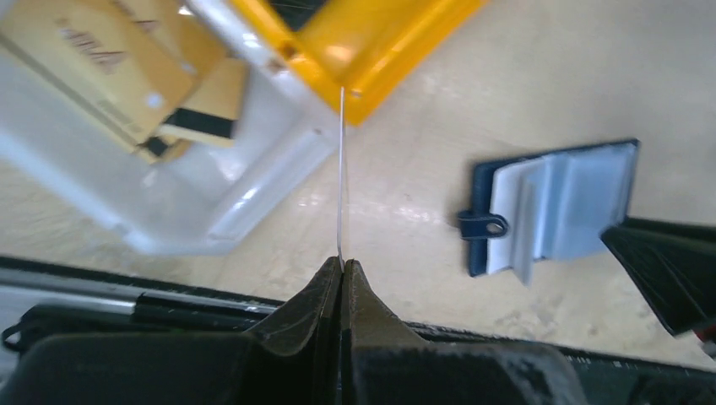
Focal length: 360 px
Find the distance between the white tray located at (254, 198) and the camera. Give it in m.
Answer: 0.220 metres
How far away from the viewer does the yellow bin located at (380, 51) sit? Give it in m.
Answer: 0.204 metres
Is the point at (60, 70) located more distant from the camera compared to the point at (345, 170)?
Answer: no
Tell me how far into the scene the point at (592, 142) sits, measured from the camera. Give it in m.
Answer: 0.306 metres
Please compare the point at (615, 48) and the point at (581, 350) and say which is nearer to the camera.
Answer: the point at (615, 48)
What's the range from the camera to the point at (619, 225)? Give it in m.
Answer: 0.271 metres
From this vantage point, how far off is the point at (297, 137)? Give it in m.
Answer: 0.211 metres
